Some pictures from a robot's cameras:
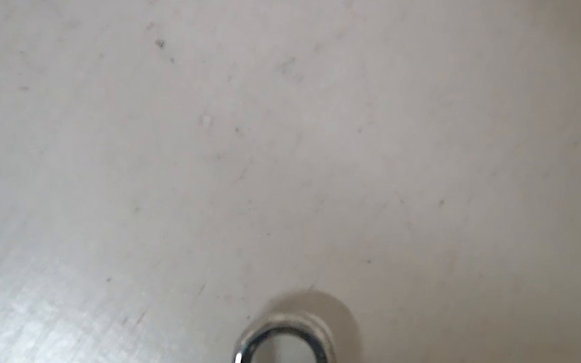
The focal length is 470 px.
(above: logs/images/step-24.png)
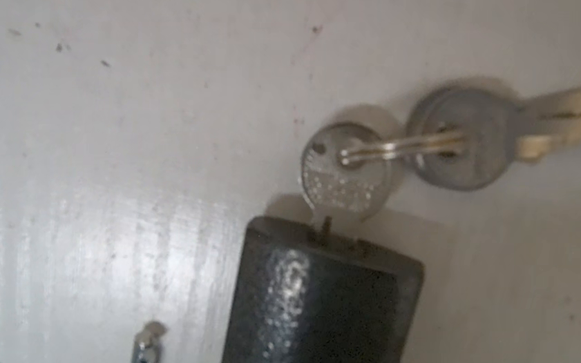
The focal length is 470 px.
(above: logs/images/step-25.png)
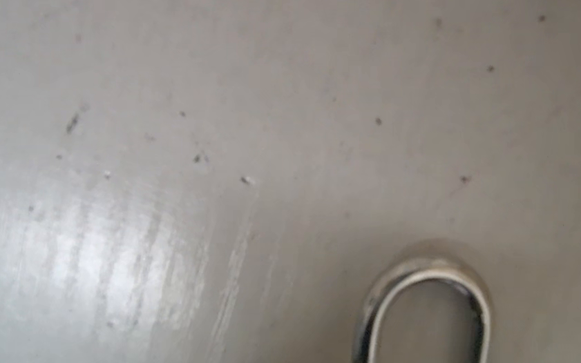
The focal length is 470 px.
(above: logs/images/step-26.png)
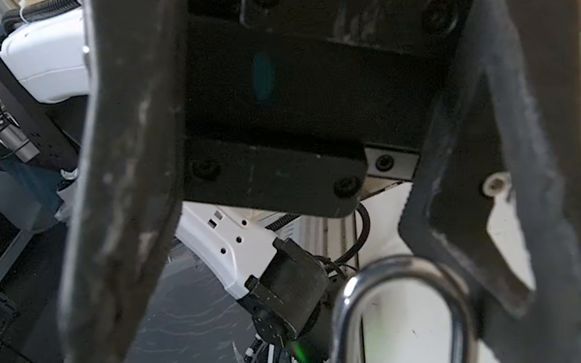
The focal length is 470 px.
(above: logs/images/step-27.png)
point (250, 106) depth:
4.9 in
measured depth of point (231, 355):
24.3 in
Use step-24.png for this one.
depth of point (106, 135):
3.7 in
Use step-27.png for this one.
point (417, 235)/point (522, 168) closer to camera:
point (522, 168)
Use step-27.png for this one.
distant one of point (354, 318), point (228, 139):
point (228, 139)
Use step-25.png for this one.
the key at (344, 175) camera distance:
3.4 in
